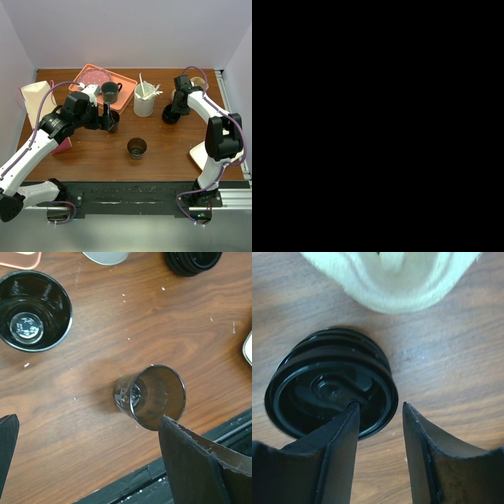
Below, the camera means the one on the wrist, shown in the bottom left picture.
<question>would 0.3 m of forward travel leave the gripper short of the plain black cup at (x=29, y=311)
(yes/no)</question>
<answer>no</answer>
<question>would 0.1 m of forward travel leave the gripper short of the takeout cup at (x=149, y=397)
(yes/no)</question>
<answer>yes</answer>
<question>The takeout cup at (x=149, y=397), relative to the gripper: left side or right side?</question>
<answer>My answer: right.</answer>
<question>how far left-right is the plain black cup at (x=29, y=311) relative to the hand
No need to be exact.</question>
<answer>Around 9 cm left.</answer>
